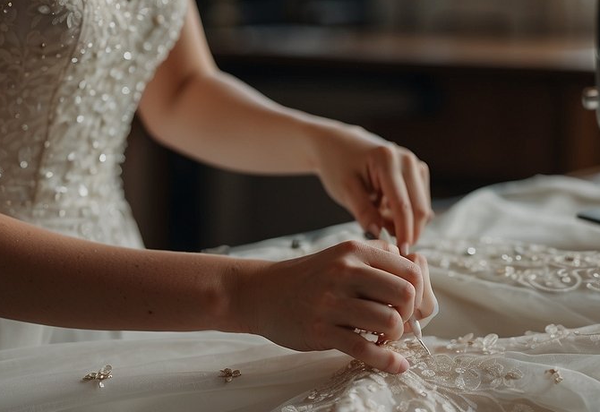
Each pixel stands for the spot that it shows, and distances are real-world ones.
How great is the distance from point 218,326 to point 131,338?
0.19 metres

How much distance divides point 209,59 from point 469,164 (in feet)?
6.62

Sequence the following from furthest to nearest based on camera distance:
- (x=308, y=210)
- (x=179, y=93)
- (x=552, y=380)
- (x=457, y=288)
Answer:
(x=308, y=210)
(x=179, y=93)
(x=457, y=288)
(x=552, y=380)

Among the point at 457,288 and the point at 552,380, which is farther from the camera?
the point at 457,288

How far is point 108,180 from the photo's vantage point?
1.26 m

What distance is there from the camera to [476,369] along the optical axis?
793 millimetres

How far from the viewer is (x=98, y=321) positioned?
2.89 ft

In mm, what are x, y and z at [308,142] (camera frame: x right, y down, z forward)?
(11, -80, 1295)

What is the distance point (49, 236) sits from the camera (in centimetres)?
90

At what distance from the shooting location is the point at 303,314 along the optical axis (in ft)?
2.64

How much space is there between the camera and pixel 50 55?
109 cm

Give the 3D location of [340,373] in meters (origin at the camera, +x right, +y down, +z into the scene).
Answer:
(0.03, 0.14, 0.81)

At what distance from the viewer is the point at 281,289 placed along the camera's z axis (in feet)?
2.70

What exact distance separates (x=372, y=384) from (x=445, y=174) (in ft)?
9.27

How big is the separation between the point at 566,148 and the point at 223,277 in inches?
92.4

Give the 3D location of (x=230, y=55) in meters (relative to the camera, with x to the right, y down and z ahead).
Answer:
(-0.25, -0.55, 3.83)

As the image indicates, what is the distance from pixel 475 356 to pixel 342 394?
13cm

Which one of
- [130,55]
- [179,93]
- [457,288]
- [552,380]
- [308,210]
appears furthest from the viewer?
[308,210]

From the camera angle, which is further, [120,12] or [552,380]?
[120,12]

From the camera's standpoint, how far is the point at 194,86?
1.46 metres

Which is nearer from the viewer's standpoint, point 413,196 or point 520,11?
point 413,196

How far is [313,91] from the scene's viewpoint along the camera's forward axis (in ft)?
12.3

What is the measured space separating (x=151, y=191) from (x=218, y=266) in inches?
127
